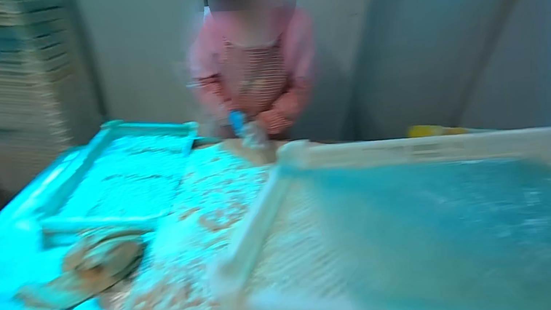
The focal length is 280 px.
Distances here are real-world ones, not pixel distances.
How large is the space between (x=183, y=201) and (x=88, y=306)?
33.5 cm

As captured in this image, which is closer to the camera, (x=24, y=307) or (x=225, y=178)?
(x=24, y=307)

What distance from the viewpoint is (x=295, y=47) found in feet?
3.367

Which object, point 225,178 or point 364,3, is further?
point 364,3

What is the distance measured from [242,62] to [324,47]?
110.3 centimetres

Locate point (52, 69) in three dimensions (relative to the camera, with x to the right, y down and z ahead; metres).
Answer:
(-1.369, -0.524, 1.709)

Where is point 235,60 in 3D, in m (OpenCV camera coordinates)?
(-0.152, -0.358, 1.054)

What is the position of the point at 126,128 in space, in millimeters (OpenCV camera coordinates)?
(-689, -120, 1286)

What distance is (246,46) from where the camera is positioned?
101.0 centimetres

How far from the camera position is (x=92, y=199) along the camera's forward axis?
936 millimetres

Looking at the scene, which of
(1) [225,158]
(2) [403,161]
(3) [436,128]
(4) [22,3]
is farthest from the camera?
(4) [22,3]

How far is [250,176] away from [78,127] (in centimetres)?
170.9

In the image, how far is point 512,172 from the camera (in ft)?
1.440

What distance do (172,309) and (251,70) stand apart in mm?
805

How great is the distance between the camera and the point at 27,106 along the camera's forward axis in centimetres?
171.0

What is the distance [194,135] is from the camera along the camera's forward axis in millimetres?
1244

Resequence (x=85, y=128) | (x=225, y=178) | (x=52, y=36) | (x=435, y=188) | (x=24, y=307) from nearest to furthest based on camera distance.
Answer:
(x=435, y=188) < (x=24, y=307) < (x=225, y=178) < (x=52, y=36) < (x=85, y=128)

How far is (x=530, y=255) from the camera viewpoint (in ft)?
0.985

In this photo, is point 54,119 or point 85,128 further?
point 85,128

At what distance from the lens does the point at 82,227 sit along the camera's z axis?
838mm

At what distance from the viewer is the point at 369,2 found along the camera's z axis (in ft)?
5.863

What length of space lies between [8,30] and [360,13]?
2.004 meters

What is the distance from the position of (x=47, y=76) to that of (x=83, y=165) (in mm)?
1047
